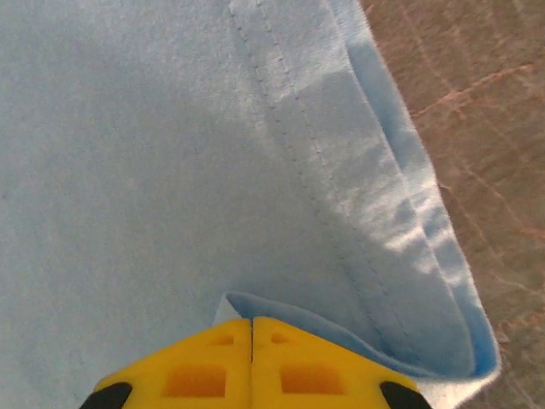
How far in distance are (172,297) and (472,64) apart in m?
0.098

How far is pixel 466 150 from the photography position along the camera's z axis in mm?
105

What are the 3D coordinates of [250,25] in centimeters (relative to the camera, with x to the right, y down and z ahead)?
(-0.5, -4.3, 9.5)

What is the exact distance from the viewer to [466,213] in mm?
109

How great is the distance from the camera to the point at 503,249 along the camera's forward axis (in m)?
0.112

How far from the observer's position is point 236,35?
3.76 inches

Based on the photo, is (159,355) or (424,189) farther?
(424,189)

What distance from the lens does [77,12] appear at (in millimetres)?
93

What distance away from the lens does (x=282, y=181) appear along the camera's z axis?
0.104 metres

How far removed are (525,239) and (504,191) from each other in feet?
0.049

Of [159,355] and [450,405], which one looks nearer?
[159,355]

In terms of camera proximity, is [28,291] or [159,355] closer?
[159,355]

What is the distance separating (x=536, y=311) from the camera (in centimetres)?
11.6

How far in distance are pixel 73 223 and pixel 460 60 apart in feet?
0.352

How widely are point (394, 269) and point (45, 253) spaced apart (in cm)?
9.3

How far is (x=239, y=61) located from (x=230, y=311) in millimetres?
62

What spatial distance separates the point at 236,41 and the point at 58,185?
0.059 m

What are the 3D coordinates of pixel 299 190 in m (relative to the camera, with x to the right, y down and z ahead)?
(0.007, -0.004, 0.105)

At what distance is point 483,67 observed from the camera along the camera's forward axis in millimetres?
101

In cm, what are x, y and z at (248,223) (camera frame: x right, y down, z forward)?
(-0.6, 0.5, 10.6)

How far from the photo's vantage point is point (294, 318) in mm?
101
